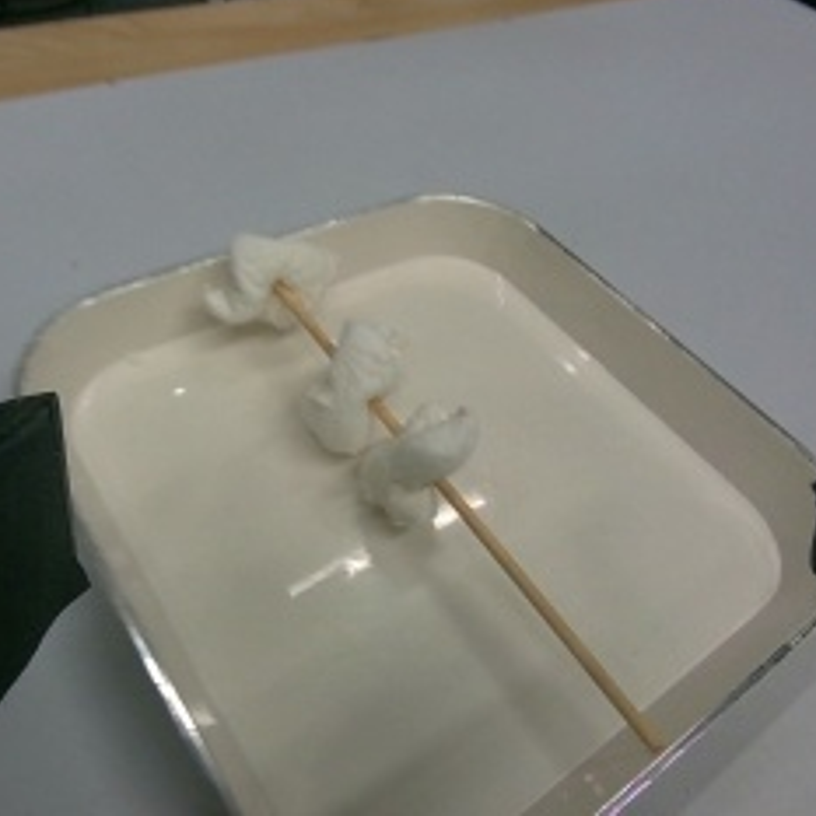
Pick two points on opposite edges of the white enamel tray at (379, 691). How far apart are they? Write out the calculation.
Real size ≈ 15.4 cm
Opposite edges: (132, 626), (760, 417)
Apparent size = √((760 - 132)² + (626 - 417)²) = 662 px
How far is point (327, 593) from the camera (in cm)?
15.9
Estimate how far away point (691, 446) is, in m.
0.199
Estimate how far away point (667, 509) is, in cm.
18.5
